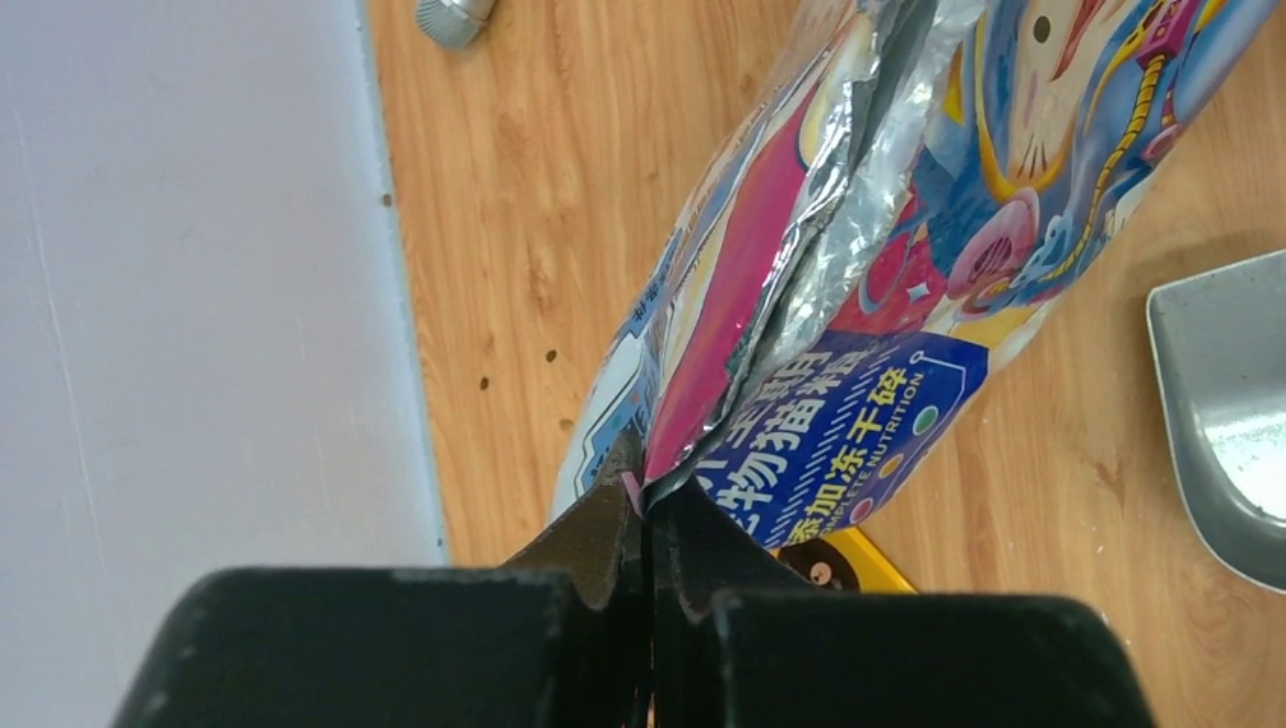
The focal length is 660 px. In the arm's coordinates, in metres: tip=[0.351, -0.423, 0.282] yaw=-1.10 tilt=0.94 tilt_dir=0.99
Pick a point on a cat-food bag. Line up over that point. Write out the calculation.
Cat-food bag: at (837, 181)
Going straight down, the gripper lands at: (911, 362)
Error right in the image ≈ 0.051 m, after correcting for the viewing angle (in raw pixels, the point is left of the landing spot)
Error up in the image ≈ 0.052 m
Image right, in the arm's axes = (cos(yaw), sin(yaw)) = (cos(-1.10), sin(-1.10)) = (0.454, -0.891)
Image up, in the arm's axes = (-sin(yaw), cos(yaw)) = (0.891, 0.454)
Move = error right × image right + error up × image up = 0.051 × (0.454, -0.891) + 0.052 × (0.891, 0.454) = (0.069, -0.022) m
New position = tip + move = (0.351, -0.423) + (0.069, -0.022) = (0.420, -0.445) m
Distance to move = √(0.069² + (-0.022)²) = 0.072 m
Already lined up (within 0.02 m)? 0.072 ≥ 0.02, so no
